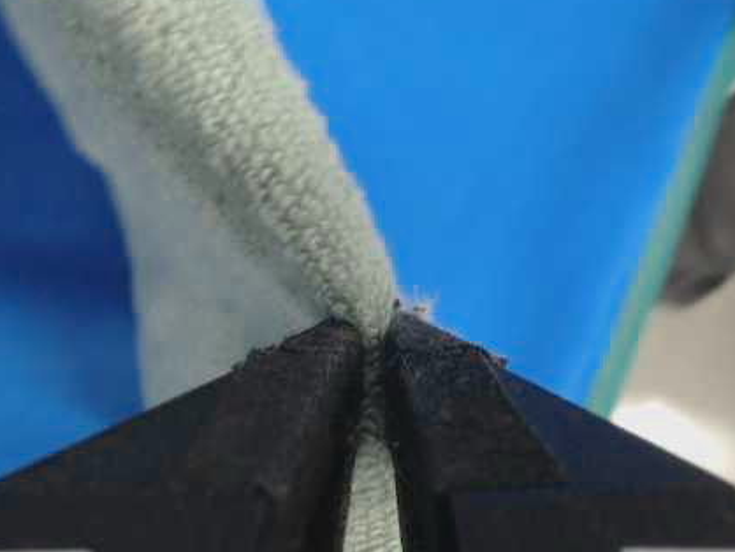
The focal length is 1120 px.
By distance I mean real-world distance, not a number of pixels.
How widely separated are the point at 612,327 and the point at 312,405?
317 millimetres

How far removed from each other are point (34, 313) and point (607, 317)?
0.207 metres

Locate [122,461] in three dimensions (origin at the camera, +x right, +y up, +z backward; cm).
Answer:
(-2.2, -1.6, -9.8)

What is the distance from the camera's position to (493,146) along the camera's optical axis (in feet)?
1.286

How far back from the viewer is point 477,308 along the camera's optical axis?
0.400 meters

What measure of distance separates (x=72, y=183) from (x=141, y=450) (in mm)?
221

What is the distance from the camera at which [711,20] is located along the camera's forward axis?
0.403 metres

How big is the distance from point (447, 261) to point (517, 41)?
0.080 metres

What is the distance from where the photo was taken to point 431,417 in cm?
11.4

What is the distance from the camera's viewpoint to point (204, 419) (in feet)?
0.364

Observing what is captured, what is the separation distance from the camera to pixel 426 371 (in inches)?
5.13

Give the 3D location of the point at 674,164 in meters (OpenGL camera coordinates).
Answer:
(0.113, 0.041, -0.412)

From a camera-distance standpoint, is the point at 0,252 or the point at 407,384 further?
the point at 0,252

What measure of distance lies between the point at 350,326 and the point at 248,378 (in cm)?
3.0

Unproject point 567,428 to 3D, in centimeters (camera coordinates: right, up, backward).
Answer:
(2.0, -1.5, -10.9)

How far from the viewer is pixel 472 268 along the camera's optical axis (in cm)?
39.8

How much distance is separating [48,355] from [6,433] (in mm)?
26

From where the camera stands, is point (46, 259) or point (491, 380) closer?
point (491, 380)

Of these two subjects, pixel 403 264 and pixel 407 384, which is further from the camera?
pixel 403 264

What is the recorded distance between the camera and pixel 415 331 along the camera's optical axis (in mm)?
150

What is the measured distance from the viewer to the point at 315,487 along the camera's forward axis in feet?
0.358
